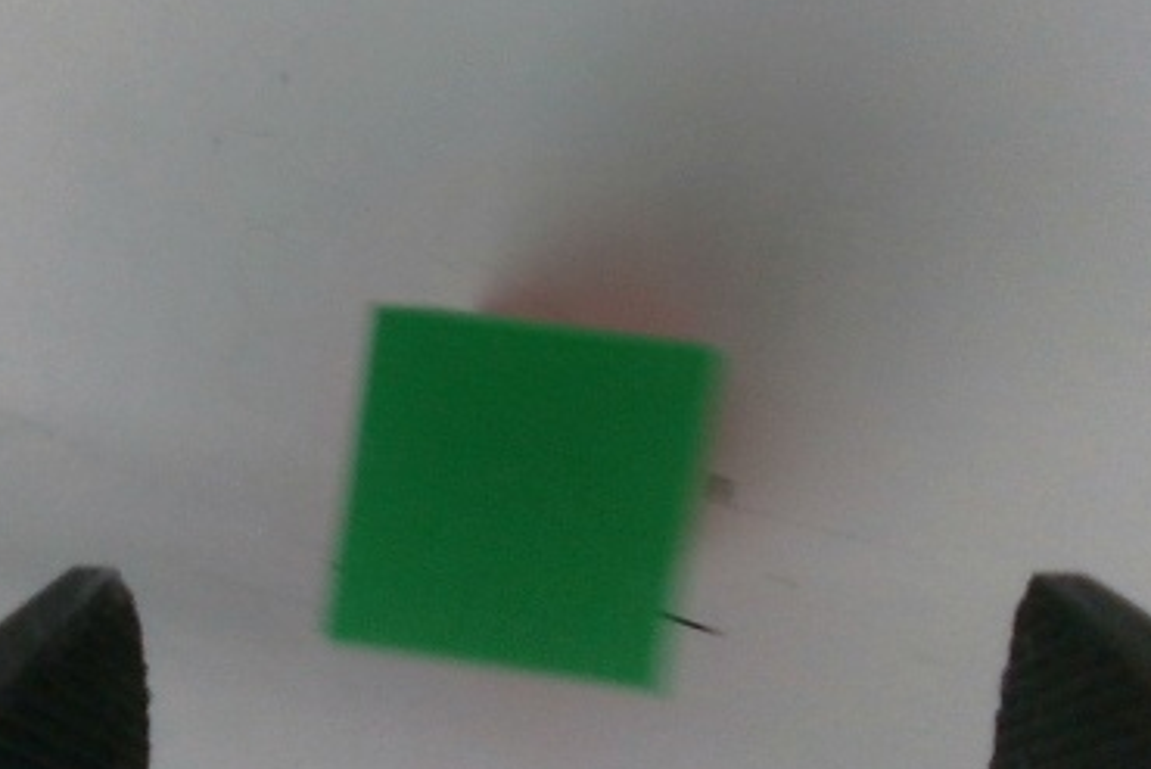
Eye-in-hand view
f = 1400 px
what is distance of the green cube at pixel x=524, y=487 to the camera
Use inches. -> That's 8.2 in.
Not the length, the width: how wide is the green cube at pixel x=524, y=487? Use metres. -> Just about 0.051 m.
